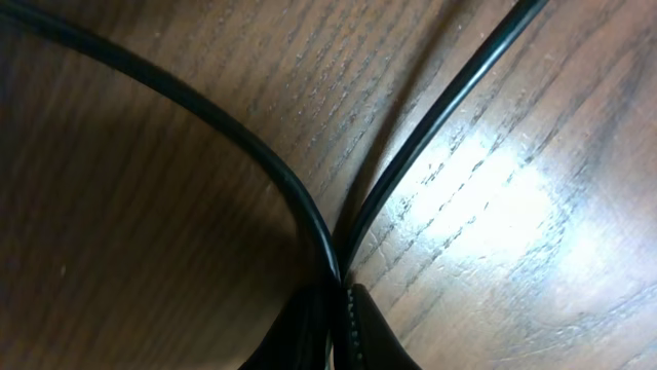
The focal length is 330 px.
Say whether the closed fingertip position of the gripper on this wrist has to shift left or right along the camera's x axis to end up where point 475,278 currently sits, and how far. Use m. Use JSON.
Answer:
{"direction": "right", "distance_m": 0.045}

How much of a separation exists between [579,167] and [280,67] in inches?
3.40

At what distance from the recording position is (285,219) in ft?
0.29

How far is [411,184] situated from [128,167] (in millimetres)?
71

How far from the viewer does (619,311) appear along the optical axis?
0.366 feet

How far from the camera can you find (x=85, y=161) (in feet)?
0.26

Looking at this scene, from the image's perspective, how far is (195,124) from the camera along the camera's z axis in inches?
3.12

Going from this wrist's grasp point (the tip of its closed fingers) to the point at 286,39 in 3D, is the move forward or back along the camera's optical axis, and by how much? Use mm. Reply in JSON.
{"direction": "back", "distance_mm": 19}

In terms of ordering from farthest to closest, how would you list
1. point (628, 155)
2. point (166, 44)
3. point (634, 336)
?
point (634, 336) > point (628, 155) > point (166, 44)

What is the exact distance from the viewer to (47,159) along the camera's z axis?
3.08 inches

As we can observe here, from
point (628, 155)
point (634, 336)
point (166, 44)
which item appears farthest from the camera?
point (634, 336)

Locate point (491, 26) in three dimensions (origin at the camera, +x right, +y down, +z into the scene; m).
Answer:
(0.039, -0.038, 0.079)

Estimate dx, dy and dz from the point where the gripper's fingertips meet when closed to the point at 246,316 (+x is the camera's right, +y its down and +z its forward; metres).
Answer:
(-0.023, 0.004, 0.001)

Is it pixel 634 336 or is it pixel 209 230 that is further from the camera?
pixel 634 336

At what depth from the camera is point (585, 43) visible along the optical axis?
8.3 cm

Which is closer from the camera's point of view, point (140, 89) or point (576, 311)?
point (140, 89)

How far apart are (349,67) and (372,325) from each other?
0.191 feet

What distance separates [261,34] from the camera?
2.95 inches

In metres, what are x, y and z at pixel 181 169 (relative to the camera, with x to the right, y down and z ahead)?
(-0.037, -0.004, 0.082)

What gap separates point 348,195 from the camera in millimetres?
89

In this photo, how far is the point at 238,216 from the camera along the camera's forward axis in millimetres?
87

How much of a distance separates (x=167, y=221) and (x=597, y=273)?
0.429ft

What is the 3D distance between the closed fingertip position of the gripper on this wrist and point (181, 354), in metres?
0.05

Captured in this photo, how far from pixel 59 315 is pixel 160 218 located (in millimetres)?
42

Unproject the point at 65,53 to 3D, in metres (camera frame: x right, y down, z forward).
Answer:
(-0.058, -0.029, 0.072)

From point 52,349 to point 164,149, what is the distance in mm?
69

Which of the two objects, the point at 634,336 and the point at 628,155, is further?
the point at 634,336
